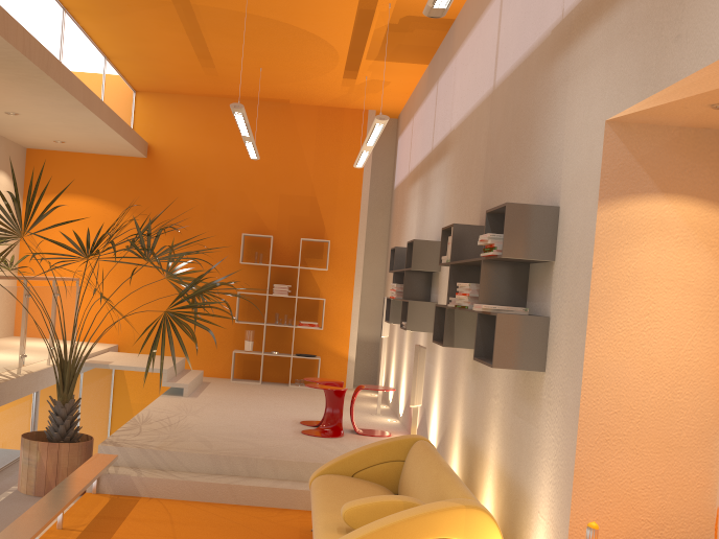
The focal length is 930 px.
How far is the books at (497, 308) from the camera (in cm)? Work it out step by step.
Edge pixels: (472, 307), (528, 311)
Real size ≈ 28.0 cm
Apparent size = √((528 − 472)² + (311 − 307)²) = 56 px
Depth = focal length × real size / apparent size = 930 × 28.0 / 56 = 465.0 cm
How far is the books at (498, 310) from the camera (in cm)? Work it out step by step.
Edge pixels: (479, 308), (528, 311)
Real size ≈ 24.4 cm
Apparent size = √((528 − 479)² + (311 − 308)²) = 49 px
Depth = focal length × real size / apparent size = 930 × 24.4 / 49 = 463.1 cm
